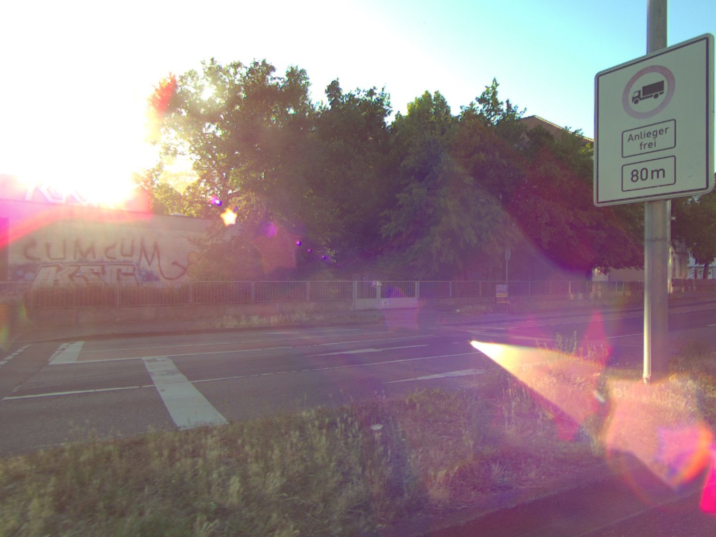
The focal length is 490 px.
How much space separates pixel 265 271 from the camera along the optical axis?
20.0m

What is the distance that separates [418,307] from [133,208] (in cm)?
1719

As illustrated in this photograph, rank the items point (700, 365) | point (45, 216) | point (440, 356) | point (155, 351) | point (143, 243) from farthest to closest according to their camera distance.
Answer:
point (143, 243) > point (45, 216) > point (155, 351) > point (440, 356) > point (700, 365)

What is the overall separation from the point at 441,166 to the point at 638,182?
21900mm

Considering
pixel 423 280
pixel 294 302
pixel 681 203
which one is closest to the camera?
pixel 294 302

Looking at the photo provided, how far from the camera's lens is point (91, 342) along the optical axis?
1199cm

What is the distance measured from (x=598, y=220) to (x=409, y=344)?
23.3 metres

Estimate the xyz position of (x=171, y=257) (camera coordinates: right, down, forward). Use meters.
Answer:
(-11.23, -0.62, 29.23)

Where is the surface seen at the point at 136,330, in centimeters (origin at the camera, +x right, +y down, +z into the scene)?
(-652, 175, 1433)

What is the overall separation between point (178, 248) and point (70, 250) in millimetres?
5888

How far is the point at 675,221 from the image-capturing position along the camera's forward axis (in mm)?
47566

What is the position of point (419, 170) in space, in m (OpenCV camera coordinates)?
(3.87, -5.93, 30.92)

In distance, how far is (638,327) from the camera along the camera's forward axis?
13.4 meters

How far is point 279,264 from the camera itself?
66.7 ft

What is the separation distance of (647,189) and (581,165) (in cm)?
2916

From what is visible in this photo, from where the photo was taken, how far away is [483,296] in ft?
90.9

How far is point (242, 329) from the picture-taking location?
14.8 m

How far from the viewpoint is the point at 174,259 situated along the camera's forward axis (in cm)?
2933

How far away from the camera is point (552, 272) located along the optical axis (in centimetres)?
3746

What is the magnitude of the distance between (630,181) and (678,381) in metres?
2.24

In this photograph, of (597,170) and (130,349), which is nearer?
(597,170)

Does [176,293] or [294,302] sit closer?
[176,293]

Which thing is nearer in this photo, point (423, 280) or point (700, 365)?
point (700, 365)
